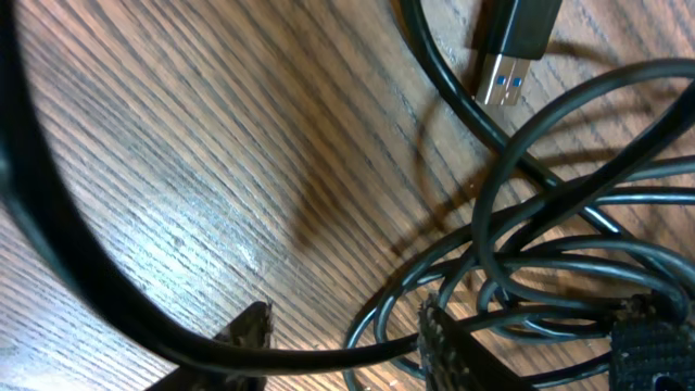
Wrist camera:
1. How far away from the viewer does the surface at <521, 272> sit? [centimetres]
12.3 cm.
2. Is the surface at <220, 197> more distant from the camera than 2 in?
Yes.
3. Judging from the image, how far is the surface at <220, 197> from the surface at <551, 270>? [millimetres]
114 mm.
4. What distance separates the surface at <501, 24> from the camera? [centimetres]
8.8 cm.
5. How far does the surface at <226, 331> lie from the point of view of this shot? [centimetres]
7.3 cm.
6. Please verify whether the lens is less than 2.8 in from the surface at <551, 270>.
No.
